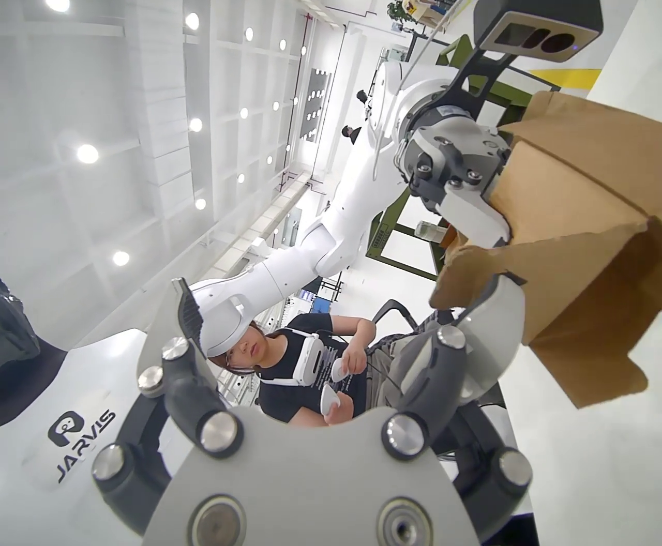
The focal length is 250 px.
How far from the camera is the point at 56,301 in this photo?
321.5 cm

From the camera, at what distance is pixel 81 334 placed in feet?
11.766

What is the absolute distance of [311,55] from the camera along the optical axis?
19.437ft

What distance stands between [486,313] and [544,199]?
76 millimetres

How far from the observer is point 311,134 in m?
6.585

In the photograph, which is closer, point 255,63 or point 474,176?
point 474,176

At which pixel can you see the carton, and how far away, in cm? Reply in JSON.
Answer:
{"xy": [570, 217], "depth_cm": 10.0}

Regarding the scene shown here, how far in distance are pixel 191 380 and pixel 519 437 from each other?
43.7cm

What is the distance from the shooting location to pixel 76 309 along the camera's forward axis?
11.382 feet

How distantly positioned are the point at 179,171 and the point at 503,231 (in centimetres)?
521.8

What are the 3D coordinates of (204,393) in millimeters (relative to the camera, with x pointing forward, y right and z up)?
(64, -32, -35)

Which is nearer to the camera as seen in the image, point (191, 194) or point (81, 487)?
point (81, 487)

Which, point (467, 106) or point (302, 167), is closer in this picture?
point (467, 106)

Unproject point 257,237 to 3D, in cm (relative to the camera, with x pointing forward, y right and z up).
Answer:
(601.0, -163.9, 58.1)

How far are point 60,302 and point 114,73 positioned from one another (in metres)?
3.301

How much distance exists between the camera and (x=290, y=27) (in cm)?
511.0

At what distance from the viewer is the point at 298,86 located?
6197mm

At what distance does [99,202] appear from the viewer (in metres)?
3.451
